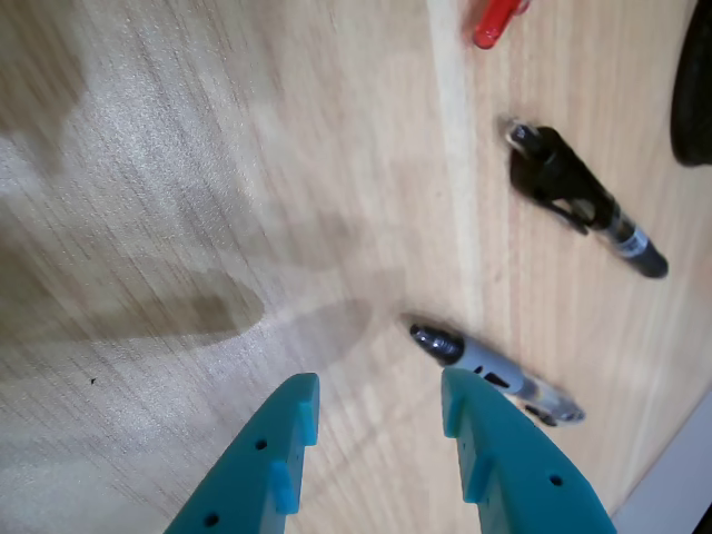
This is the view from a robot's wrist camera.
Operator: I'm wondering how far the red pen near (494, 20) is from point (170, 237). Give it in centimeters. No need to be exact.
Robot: approximately 12cm
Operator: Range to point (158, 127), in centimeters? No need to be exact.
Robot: approximately 10cm
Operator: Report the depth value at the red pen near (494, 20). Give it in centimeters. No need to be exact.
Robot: approximately 13cm
